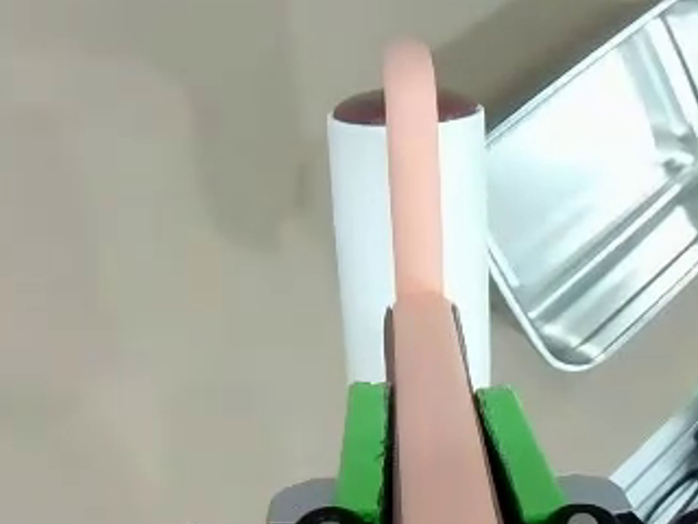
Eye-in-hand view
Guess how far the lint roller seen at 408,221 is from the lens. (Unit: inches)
about 7.0 in
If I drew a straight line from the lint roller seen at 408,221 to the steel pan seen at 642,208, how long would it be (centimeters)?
about 28.4 cm
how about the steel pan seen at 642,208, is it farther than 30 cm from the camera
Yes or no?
yes
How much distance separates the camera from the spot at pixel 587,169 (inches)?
about 15.8 in
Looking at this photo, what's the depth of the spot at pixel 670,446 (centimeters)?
about 68.0 cm
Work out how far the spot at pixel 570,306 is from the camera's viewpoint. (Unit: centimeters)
about 40.0 cm
